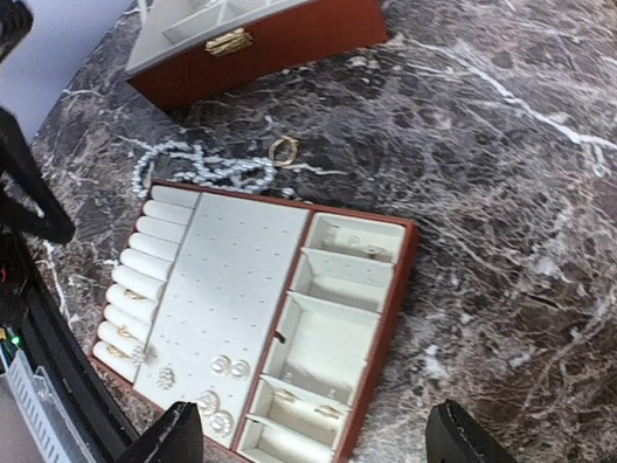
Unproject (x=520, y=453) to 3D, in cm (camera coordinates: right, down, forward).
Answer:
(10.6, 11.2, 16.1)

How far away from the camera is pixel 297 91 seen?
0.999ft

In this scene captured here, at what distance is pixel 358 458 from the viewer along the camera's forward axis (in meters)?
0.194

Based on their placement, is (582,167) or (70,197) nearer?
(582,167)

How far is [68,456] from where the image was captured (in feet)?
0.906

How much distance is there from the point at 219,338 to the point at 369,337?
89 millimetres

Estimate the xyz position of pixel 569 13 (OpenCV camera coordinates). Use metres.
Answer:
(0.196, -0.162, 0.225)

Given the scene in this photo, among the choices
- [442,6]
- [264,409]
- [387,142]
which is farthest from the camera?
[442,6]

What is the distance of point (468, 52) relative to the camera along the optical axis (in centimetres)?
25.2

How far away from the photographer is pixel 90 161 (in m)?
0.408

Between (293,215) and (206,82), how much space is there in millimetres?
176

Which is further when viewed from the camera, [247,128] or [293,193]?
[247,128]

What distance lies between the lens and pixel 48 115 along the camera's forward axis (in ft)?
1.751

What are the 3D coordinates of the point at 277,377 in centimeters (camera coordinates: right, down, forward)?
(-1.8, 8.4, 22.2)

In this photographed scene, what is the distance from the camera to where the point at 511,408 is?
17.1 cm

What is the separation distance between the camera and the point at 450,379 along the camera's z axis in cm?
19.0

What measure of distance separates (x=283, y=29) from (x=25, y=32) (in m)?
0.198

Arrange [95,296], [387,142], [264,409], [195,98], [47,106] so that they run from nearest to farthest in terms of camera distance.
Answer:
[264,409] → [387,142] → [95,296] → [195,98] → [47,106]

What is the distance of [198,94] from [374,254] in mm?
234

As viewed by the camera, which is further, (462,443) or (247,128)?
(247,128)

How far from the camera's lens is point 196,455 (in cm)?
9.6

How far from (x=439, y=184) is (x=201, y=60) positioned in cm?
21.8

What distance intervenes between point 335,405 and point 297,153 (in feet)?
0.562
